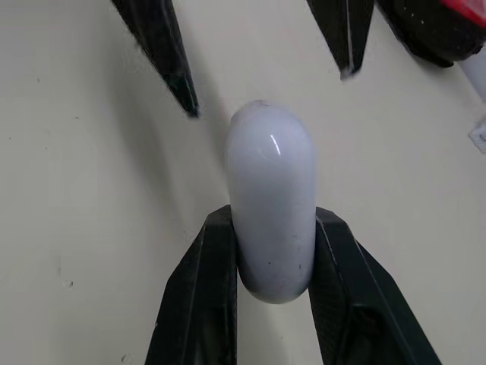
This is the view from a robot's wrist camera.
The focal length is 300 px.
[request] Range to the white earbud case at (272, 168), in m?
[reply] roughly 0.06 meters
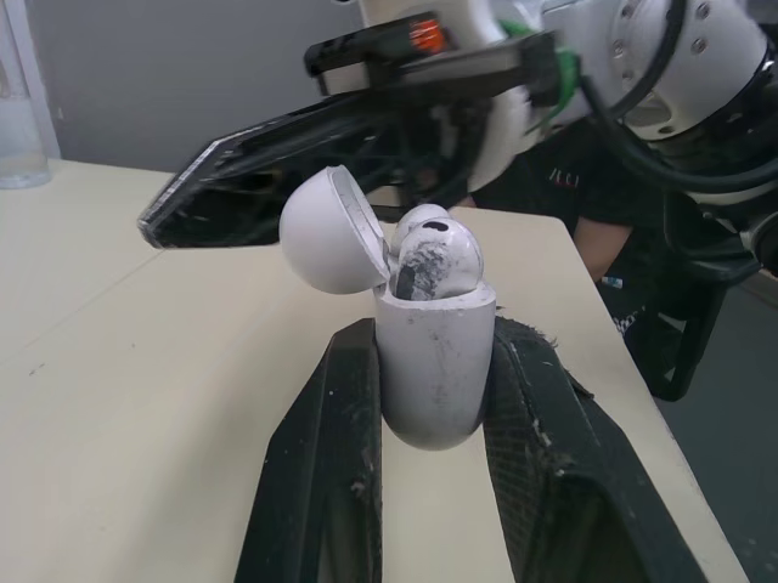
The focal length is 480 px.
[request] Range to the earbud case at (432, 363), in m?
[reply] roughly 0.08 meters
